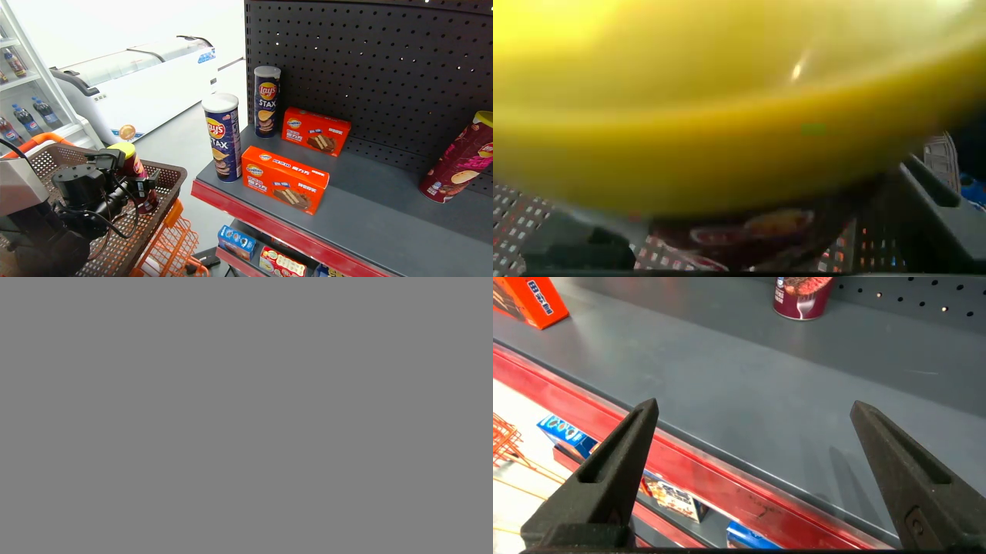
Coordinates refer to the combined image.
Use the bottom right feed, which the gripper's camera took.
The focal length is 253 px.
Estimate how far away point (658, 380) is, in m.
0.266
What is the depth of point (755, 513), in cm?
19.3
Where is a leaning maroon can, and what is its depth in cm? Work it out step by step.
Pixel: (801, 295)
Edges: (774, 298), (827, 298)
Apparent span = 827 − 774 = 53 px
True span ≈ 7.3 cm
Distance = focal length × true span / apparent span = 253 × 7.3 / 53 = 34.8 cm
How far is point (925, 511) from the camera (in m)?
0.075
